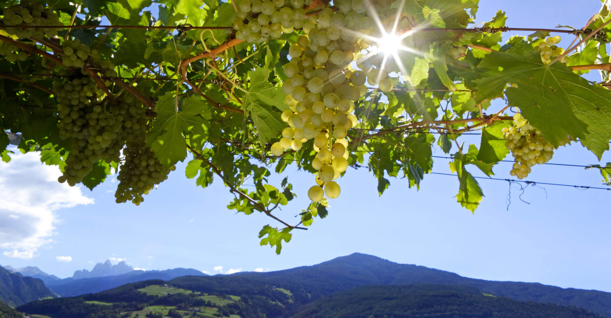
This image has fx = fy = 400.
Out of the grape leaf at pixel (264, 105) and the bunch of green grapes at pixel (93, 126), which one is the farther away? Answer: The bunch of green grapes.
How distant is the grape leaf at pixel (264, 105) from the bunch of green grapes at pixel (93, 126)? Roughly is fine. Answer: 0.40 m.
